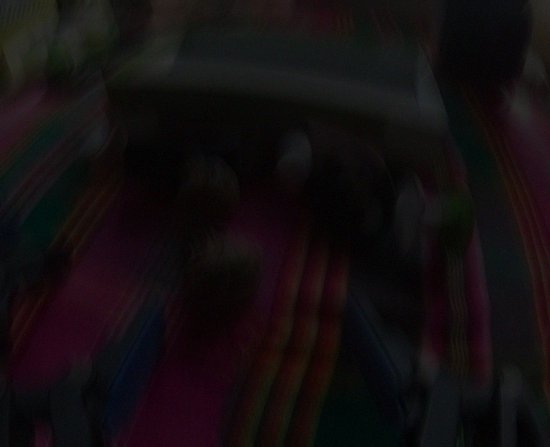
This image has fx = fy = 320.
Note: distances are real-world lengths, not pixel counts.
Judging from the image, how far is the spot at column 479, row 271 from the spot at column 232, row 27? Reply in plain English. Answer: The spot at column 232, row 27 lies at a distance from the spot at column 479, row 271 of about 30.3 centimetres.
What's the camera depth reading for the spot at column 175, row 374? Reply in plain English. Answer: Along the camera's viewing axis, the spot at column 175, row 374 is 10.6 centimetres out.
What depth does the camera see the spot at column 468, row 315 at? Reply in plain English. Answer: The distance from the camera to the spot at column 468, row 315 comes out to 12.3 centimetres.
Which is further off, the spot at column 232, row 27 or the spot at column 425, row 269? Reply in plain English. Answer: As for the spot at column 232, row 27 and the spot at column 425, row 269, the farther away is the spot at column 232, row 27.
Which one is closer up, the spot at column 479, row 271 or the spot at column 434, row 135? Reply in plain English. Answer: In the depth comparison of the spot at column 479, row 271 and the spot at column 434, row 135, the closer one is the spot at column 479, row 271.
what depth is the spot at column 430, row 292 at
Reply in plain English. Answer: From where the picture was taken, the spot at column 430, row 292 is about 13.2 centimetres away.
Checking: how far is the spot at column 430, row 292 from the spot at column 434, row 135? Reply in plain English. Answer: The 3D distance between the spot at column 430, row 292 and the spot at column 434, row 135 comes to 9.2 centimetres.
